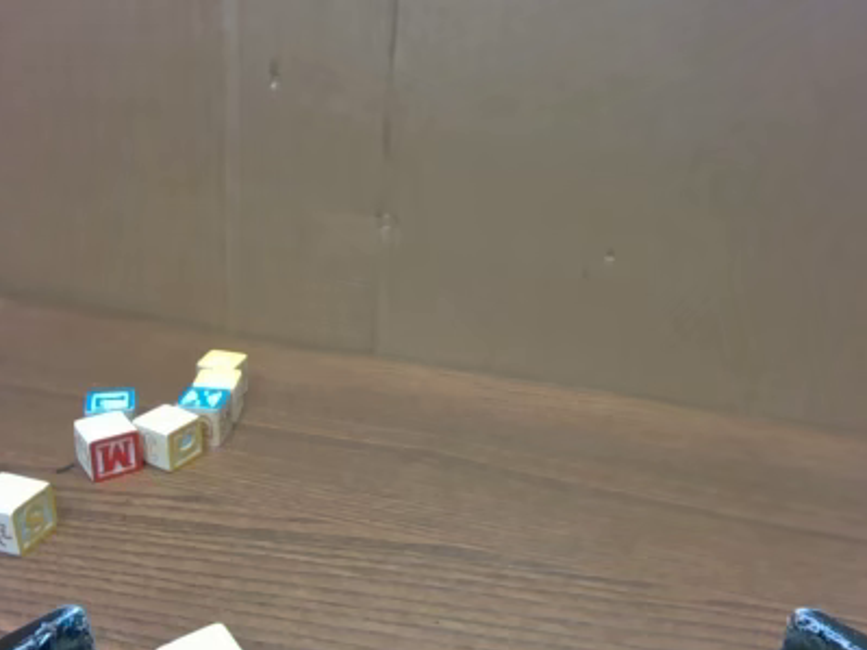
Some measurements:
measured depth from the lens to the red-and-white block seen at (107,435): 429 millimeters
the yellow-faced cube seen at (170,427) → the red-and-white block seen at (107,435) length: 37 millimeters
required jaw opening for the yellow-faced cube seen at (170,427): 37 millimeters
